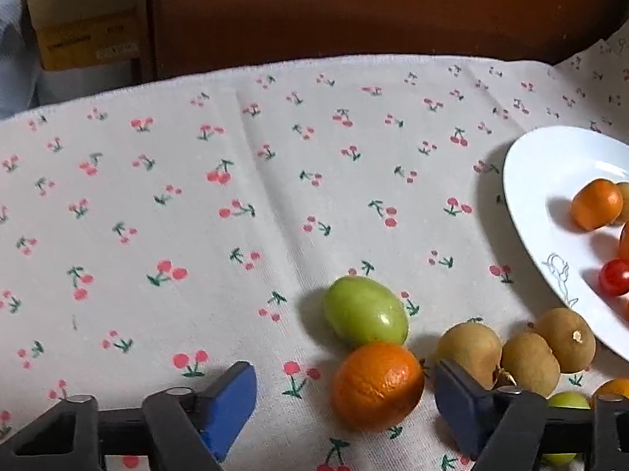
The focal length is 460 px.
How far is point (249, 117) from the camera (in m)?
0.264
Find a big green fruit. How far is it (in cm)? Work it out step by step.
Location: (366, 311)
Edges: (323, 313), (405, 308)
Span in the image = √((405 − 323)² + (313 − 308)²) = 82 px
Physical span ≈ 3.2 cm
Distance from the camera = focal length × physical span / span in the image = 460 × 3.2 / 82 = 18.0 cm
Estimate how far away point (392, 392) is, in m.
0.149
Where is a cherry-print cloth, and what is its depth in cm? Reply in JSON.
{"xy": [163, 217], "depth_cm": 21.1}
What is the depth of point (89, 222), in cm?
20.2
